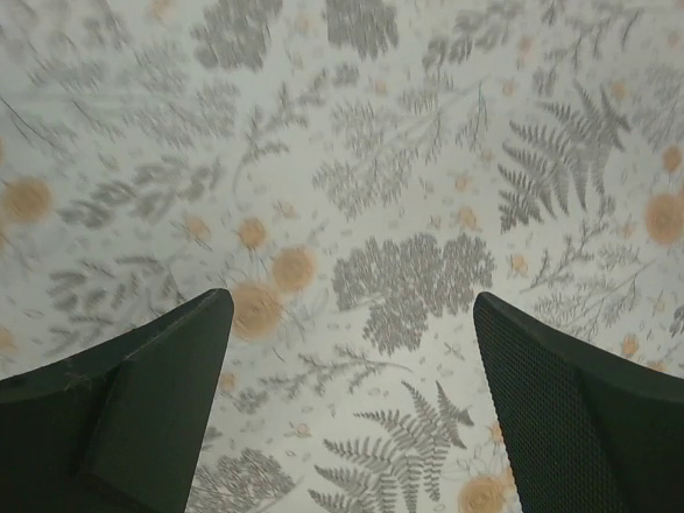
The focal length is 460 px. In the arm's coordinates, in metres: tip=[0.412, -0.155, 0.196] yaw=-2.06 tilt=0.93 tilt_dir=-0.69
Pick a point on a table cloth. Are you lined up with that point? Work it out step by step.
Table cloth: pixel (364, 145)
Spot straight below the gripper: (286, 277)
Gap right in the image ≈ 0.057 m
Gap up in the image ≈ 0.098 m
Image right, in the arm's axes = (cos(yaw), sin(yaw)) = (cos(-2.06), sin(-2.06)) = (-0.470, -0.883)
Image up, in the arm's axes = (-sin(yaw), cos(yaw)) = (0.883, -0.470)
Move = gap right * image right + gap up * image up = 0.057 * (-0.470, -0.883) + 0.098 * (0.883, -0.470) = (0.060, -0.096) m
Goal = tip + move = (0.412, -0.155) + (0.060, -0.096) = (0.472, -0.251) m
Distance to move = sqrt(0.060^2 + (-0.096)^2) = 0.113 m
Lined up (within 0.02 m)? 0.113 >= 0.02, so no
